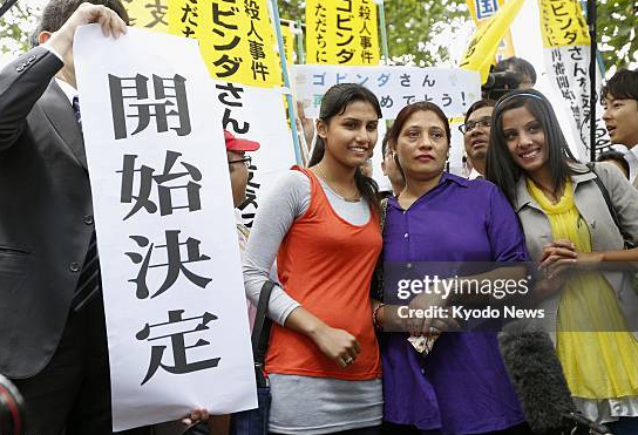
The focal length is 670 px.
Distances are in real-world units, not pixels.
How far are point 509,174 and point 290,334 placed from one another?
1031 mm

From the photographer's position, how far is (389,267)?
7.79ft

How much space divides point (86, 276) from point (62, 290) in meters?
0.12

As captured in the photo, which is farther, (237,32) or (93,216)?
(237,32)

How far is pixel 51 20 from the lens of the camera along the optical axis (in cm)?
217

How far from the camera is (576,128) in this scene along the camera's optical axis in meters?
5.91

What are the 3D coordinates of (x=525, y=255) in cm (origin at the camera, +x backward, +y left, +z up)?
(-233, -72, -13)

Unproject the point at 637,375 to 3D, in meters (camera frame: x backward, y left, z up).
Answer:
(-2.30, -1.09, -0.54)

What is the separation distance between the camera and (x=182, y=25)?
392cm

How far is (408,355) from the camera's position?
2316 mm

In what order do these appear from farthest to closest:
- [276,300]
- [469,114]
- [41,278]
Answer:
[469,114]
[276,300]
[41,278]

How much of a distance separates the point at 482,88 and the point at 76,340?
155 inches

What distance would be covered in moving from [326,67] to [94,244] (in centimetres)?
284

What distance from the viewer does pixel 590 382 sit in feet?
7.52

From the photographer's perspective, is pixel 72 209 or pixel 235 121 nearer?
pixel 72 209

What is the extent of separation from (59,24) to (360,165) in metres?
1.15

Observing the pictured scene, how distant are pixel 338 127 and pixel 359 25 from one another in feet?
12.5

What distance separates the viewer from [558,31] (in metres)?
6.27

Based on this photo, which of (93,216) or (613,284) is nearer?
(93,216)

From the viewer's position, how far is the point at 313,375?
2.22m

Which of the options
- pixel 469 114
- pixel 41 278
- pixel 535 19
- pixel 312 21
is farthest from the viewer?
pixel 535 19

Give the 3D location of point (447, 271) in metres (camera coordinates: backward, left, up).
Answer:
(-2.29, -0.44, -0.18)

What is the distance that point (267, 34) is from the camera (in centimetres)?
424
